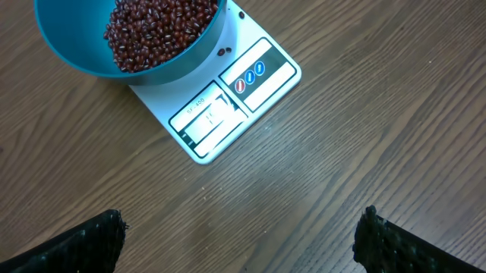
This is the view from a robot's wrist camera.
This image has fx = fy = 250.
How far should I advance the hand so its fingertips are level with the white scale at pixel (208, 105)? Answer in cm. 18.2 cm
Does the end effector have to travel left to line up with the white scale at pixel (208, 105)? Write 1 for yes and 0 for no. 1
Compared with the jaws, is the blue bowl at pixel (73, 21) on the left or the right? Left
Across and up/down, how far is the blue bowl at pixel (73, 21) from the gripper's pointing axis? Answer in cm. Left: 16.3 cm, up: 6.9 cm
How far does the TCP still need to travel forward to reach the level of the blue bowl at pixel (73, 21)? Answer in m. 0.187 m
